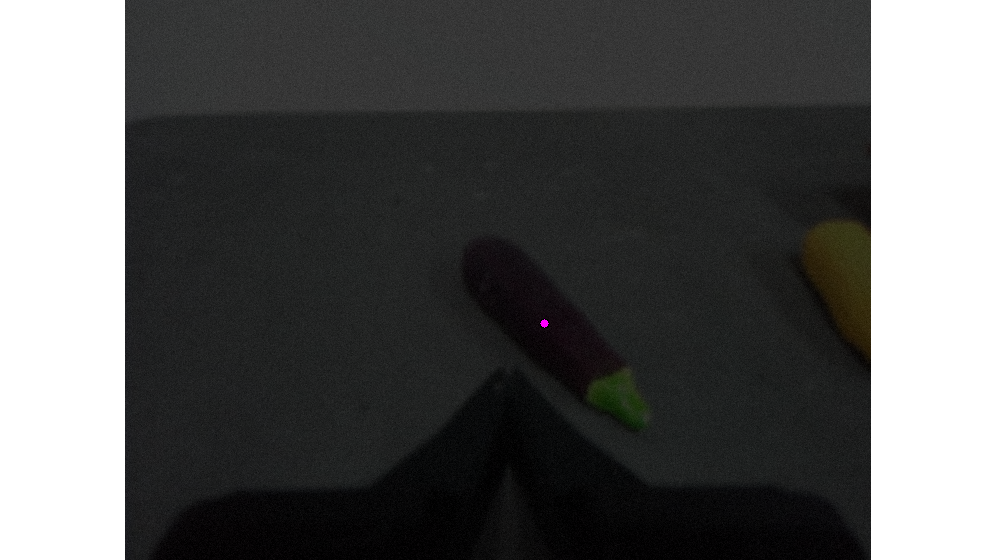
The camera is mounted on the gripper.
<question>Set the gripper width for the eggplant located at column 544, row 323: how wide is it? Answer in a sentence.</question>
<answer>The physical width of the eggplant located at column 544, row 323 comes out to 38 mm.</answer>
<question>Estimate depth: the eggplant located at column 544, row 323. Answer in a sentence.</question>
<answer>The eggplant located at column 544, row 323 sits 285 mm from the camera.</answer>
